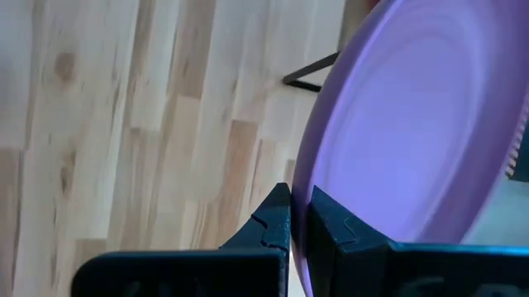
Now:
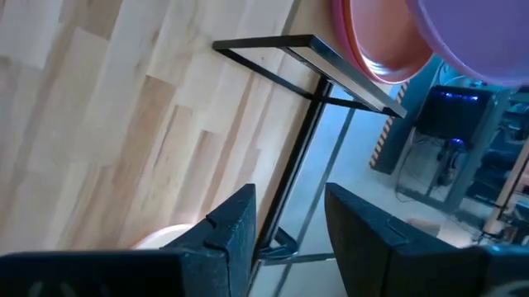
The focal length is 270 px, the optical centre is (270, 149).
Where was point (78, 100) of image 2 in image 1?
[184, 150]
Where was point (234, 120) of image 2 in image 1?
hidden
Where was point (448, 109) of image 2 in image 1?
out of view
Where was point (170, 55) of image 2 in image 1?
[248, 99]
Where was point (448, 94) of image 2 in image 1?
out of view
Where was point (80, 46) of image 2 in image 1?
[181, 109]
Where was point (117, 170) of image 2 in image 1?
[220, 205]
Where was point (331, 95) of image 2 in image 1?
hidden
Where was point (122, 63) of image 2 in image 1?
[212, 114]
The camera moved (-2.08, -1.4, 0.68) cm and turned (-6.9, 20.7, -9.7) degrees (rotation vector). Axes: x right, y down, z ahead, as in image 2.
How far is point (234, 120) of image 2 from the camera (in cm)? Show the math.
Match in image 1: hidden, so can't triangulate
Depth ≈ 40.5 cm
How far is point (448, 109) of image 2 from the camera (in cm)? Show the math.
Match in image 1: out of view, so can't triangulate
Depth ≈ 254.6 cm
